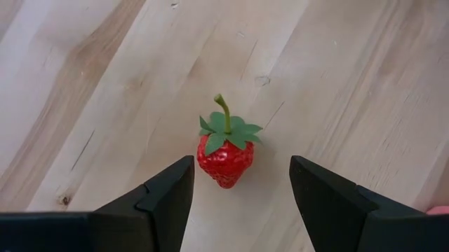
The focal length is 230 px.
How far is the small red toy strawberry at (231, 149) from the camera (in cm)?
12.4
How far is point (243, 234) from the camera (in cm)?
14.4
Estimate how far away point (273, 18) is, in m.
0.144
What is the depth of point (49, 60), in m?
0.132
